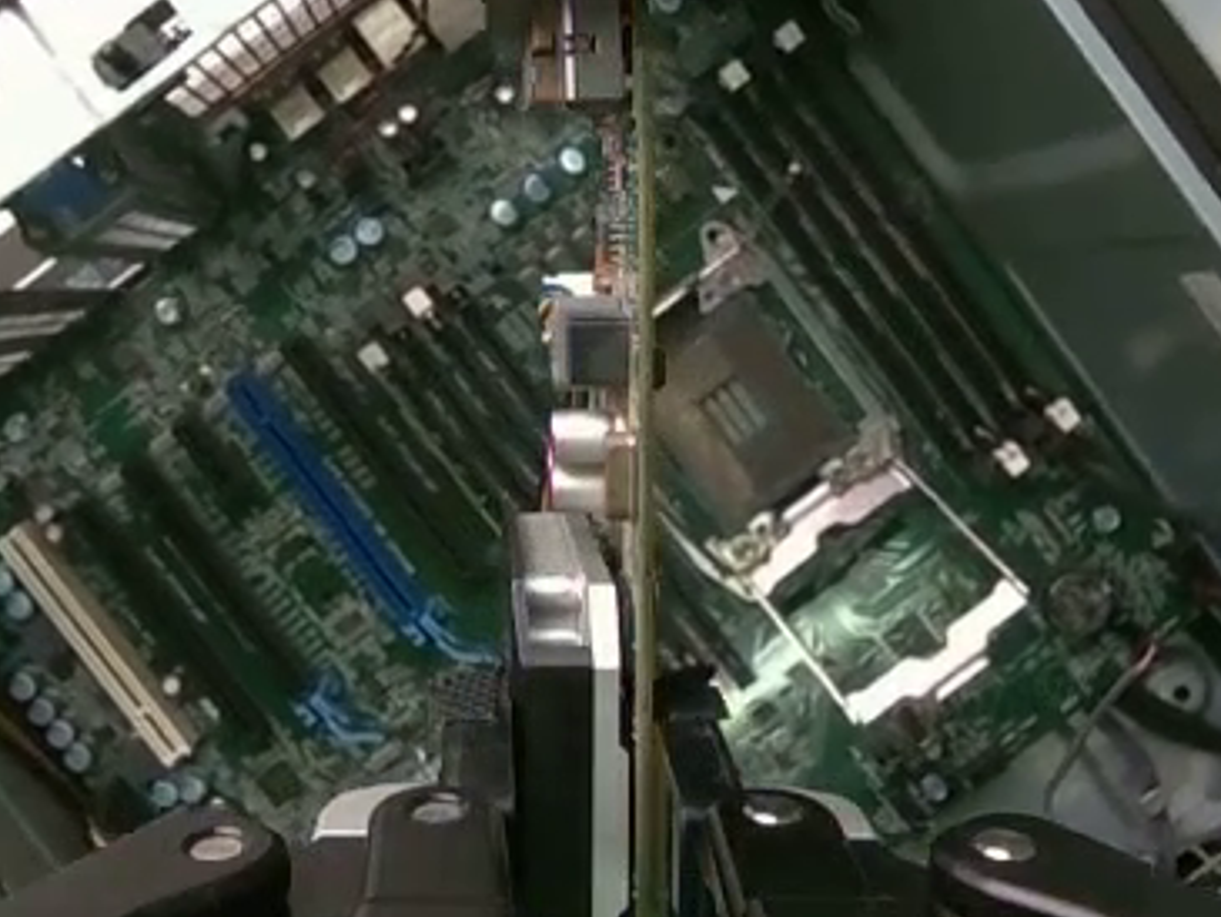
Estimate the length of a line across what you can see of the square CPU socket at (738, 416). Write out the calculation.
Actual span ≈ 6.4 cm
Edges: (674, 325), (794, 494)
Span in pixels = sqrt((794 - 674)^2 + (494 - 325)^2) = 207 px
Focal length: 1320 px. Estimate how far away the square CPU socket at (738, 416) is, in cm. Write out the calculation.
Depth = focal length * actual span / span in pixels = 1320 * 6.4 / 207 = 40.8 cm
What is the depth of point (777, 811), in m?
0.109
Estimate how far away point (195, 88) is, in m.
0.338
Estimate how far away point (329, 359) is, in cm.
40.3
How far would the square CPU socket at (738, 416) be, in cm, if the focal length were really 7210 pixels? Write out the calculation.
Depth = focal length * actual span / span in pixels = 7210 * 6.4 / 207 = 222.9 cm
